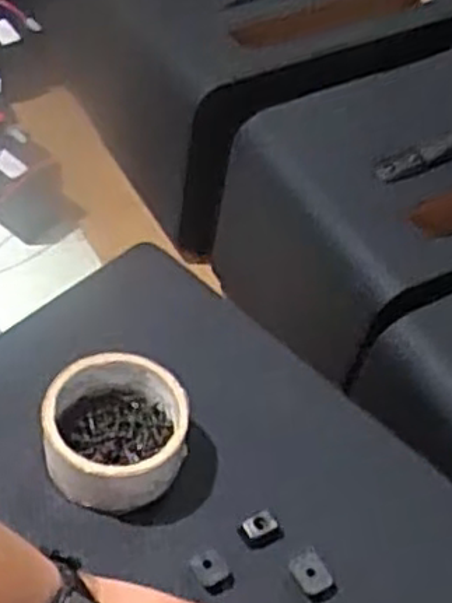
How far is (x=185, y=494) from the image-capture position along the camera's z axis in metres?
0.548

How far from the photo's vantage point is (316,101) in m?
0.956

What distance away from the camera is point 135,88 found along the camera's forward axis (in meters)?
1.274

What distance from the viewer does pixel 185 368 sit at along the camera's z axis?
59.8cm

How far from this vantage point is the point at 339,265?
955 millimetres

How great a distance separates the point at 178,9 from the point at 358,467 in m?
0.831

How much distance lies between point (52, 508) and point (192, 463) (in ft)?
0.311

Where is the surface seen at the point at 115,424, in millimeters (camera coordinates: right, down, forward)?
(-71, 79, 556)

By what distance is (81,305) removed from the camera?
63.8 centimetres

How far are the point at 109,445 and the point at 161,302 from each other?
12.8 cm

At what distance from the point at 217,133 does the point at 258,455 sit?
1.765 ft

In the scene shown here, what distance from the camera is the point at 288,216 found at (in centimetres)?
95.7

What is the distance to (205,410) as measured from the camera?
0.584 metres

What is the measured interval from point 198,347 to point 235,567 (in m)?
0.157

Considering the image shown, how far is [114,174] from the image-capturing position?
125.5 centimetres

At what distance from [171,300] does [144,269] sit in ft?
0.138

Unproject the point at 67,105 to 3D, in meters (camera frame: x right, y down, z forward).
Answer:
(-0.232, -0.281, 1.314)

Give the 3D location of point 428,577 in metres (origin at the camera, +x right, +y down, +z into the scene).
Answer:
(0.120, 0.163, 0.522)
